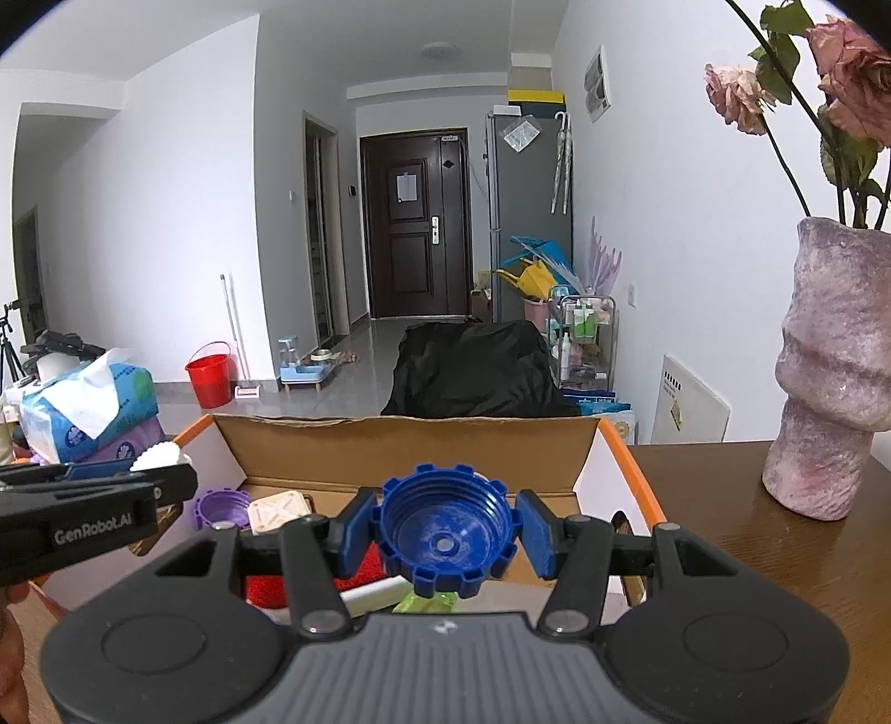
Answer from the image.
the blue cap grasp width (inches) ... 1.8
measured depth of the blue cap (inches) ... 5.4
